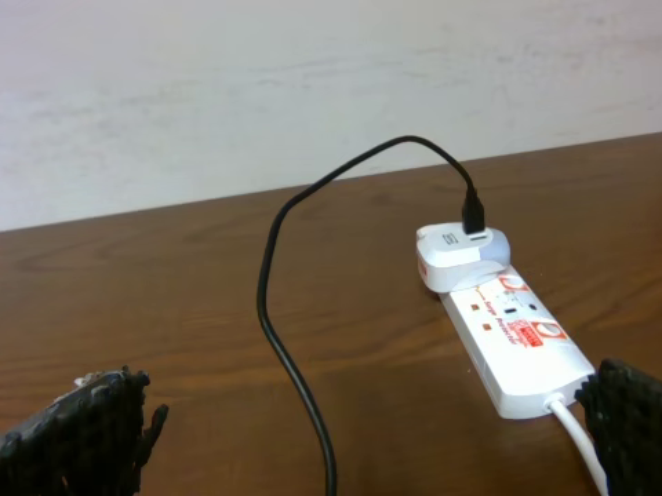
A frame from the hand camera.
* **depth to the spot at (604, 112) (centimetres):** 61
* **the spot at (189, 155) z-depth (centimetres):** 59
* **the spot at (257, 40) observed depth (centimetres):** 53
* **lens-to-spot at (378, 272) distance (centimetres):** 43
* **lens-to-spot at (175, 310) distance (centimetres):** 42
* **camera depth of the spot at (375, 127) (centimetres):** 59
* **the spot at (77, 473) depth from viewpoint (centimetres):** 7
